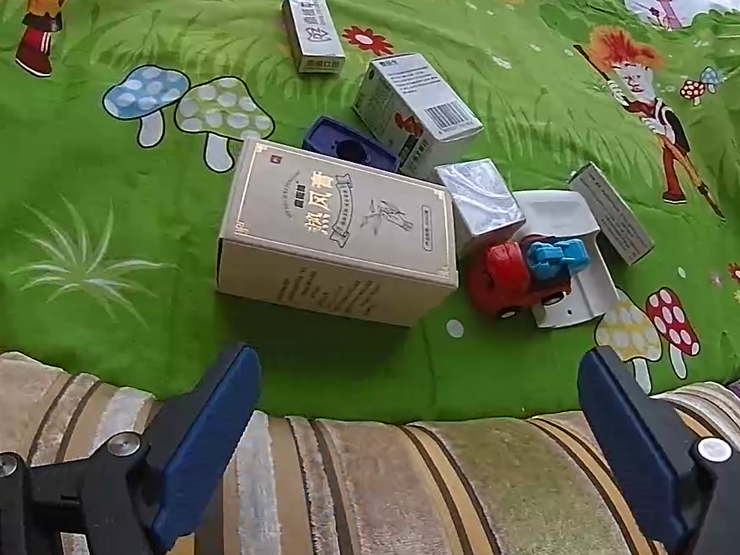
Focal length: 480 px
Q: How long is the large beige box at 319,233 from one end to the other? (Unit: mm) Just the number.
A: 94
Q: I'm curious how wide the large beige box at 319,233 is. (Unit: mm) Just the number.
A: 66
Q: Find the distance between the green cartoon cloth at 32,177 and the camera. (Unit: mm) Just the number.
A: 171
Q: What is the Euclidean distance between the large beige box at 319,233 and the green cartoon cloth at 32,177? (Unit: mm) Just the number.
A: 148
